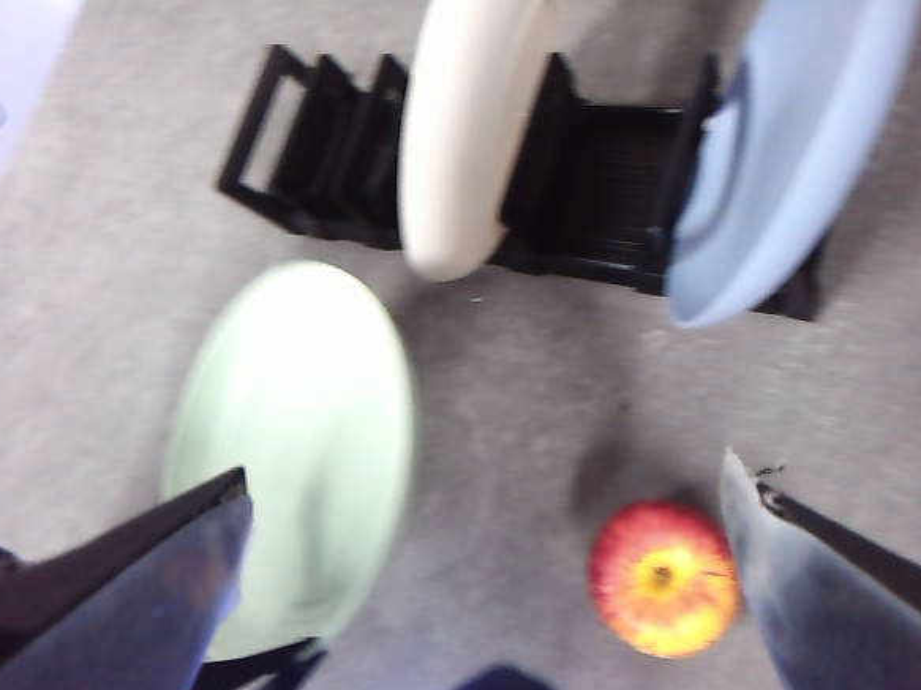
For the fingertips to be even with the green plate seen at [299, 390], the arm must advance 253 millimetres.
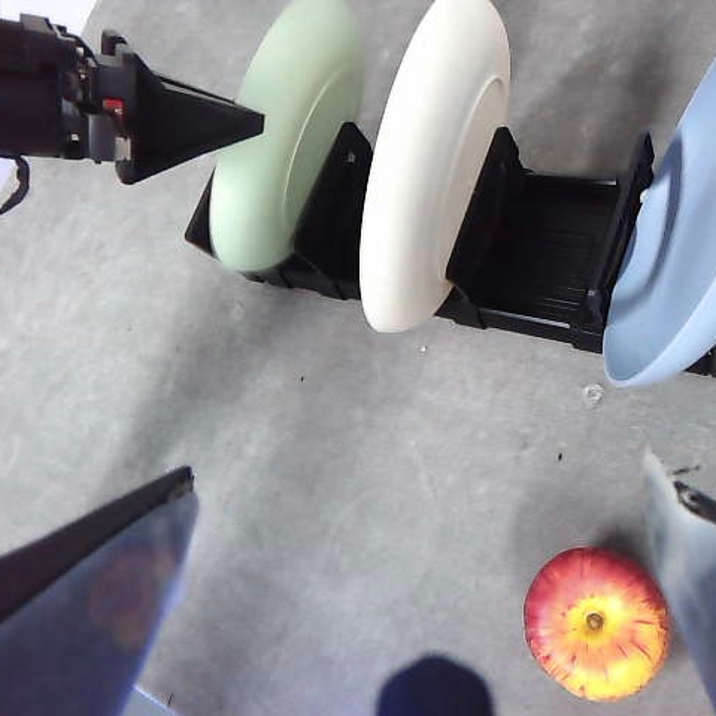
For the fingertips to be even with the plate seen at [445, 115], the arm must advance 218 millimetres.
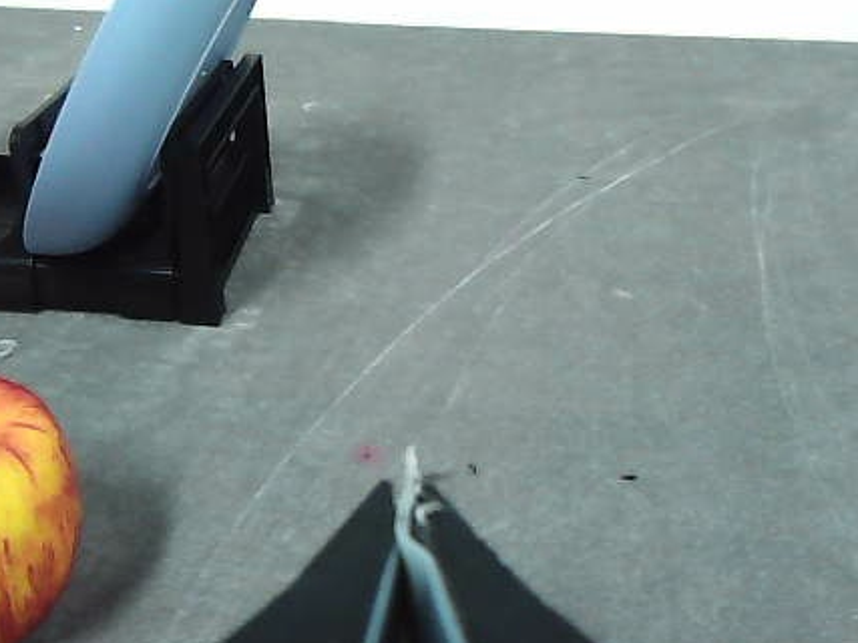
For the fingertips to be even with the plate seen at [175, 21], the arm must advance 195 millimetres.
